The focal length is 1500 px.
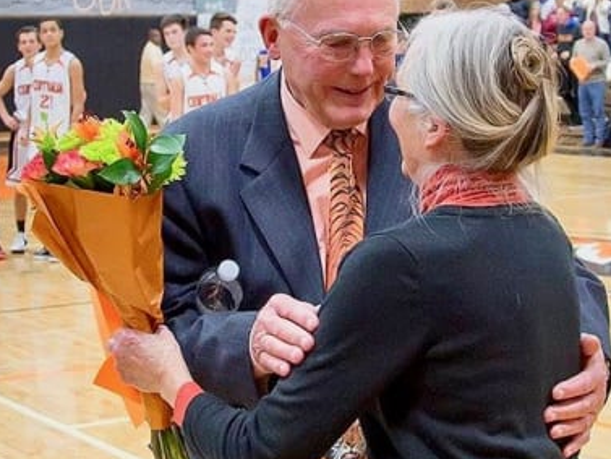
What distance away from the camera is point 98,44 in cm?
2236

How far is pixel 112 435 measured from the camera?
6526mm

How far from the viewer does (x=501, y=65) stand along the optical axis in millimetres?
2040

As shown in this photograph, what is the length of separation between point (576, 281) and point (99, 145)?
2.45 feet

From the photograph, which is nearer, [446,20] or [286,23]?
[446,20]

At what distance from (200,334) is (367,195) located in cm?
42

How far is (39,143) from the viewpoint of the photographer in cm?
240

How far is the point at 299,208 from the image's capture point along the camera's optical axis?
2504 mm

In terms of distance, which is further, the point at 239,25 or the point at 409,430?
the point at 239,25

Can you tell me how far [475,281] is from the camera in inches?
80.0

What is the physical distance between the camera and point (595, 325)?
7.98 ft

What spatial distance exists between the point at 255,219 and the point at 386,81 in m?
0.33

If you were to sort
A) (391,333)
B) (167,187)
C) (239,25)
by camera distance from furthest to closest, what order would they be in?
(239,25)
(167,187)
(391,333)

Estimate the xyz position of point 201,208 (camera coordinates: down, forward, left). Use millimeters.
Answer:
(-35, 2494, 173)

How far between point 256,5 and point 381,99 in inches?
672

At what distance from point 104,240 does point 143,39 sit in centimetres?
2068

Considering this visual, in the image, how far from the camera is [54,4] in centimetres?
2303

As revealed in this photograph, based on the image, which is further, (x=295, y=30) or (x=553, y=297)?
(x=295, y=30)

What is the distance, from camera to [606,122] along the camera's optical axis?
68.0 feet

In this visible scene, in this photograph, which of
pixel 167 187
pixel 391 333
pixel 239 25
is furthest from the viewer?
pixel 239 25

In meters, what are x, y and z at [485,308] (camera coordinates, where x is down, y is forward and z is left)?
(0.11, 2.03, -0.24)

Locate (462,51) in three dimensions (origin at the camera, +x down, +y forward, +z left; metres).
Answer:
(-0.24, 2.05, -0.21)

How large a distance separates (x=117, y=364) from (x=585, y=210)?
11.8 metres
